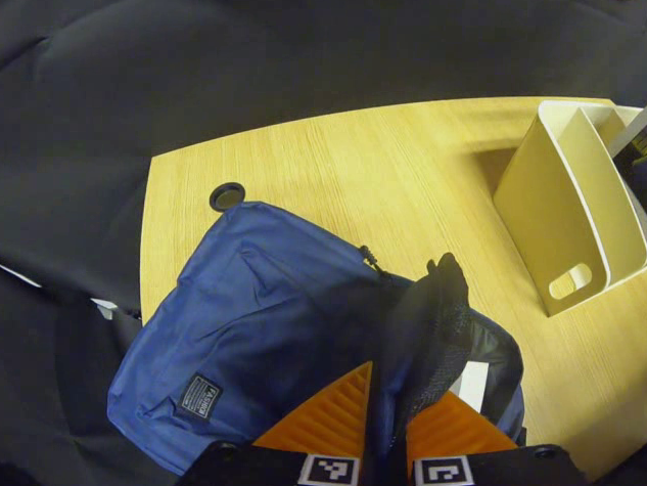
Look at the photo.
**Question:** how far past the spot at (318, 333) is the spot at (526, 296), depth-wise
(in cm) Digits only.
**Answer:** 7.8

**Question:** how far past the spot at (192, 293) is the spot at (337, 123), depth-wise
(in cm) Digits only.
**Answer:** 23.4

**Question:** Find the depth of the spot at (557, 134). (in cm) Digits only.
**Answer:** 33.4

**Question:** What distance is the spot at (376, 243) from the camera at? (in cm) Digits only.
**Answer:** 42.1

